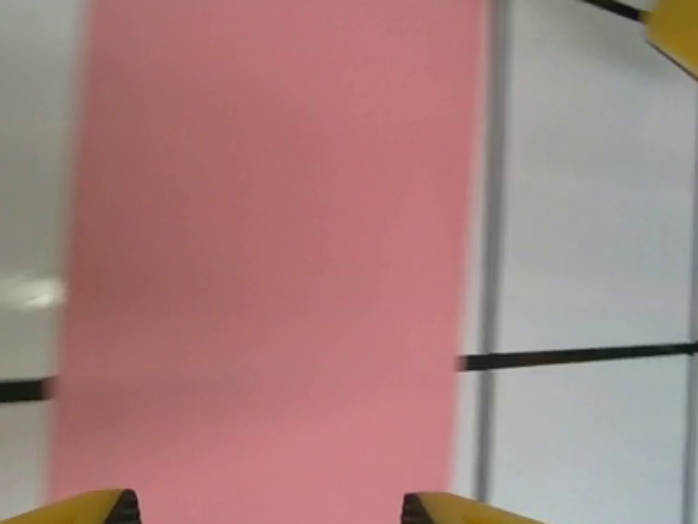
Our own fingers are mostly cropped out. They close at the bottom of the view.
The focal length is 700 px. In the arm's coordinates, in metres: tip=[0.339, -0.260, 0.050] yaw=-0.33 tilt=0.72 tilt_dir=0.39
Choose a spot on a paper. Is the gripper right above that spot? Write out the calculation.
Paper: at (265, 194)
Going straight down, the gripper lands at: (145, 452)
Gap right in the picture: about 0.025 m
Gap up in the picture: about 0.049 m
Picture right, in the arm's axes = (cos(yaw), sin(yaw)) = (cos(-0.33), sin(-0.33)) = (0.946, -0.324)
Picture up, in the arm's axes = (-sin(yaw), cos(yaw)) = (0.324, 0.946)
Move = gap right * picture right + gap up * picture up = 0.025 * (0.946, -0.324) + 0.049 * (0.324, 0.946) = (0.040, 0.038) m
New position = tip + move = (0.339, -0.260) + (0.040, 0.038) = (0.379, -0.222) m
Length of the move = sqrt(0.040^2 + 0.038^2) = 0.055 m
Lined up (within 0.02 m)? 0.055 >= 0.02, so no
